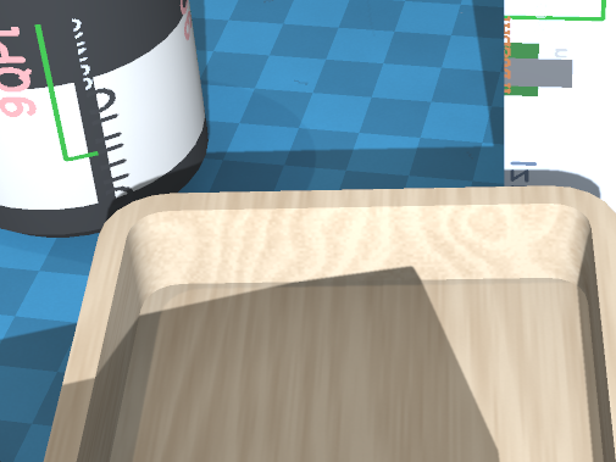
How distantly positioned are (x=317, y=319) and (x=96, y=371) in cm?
6.6

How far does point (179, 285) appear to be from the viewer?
0.432 meters

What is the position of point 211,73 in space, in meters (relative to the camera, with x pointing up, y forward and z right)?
(0.048, 0.512, -0.029)

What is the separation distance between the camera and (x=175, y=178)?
0.455 metres

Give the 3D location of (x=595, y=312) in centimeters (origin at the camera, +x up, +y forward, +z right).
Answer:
(-1.9, 39.0, 6.7)

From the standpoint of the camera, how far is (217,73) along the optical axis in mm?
512

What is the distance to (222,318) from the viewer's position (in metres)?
0.421

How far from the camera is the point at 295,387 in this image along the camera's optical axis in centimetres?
40.1

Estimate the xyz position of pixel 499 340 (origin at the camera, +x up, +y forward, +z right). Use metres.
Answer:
(-0.027, 0.408, 0.047)

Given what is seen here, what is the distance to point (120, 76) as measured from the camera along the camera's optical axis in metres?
0.424

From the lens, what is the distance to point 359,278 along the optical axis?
0.428 meters

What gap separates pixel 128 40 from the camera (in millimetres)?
420

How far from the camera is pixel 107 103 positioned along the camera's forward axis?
0.426m
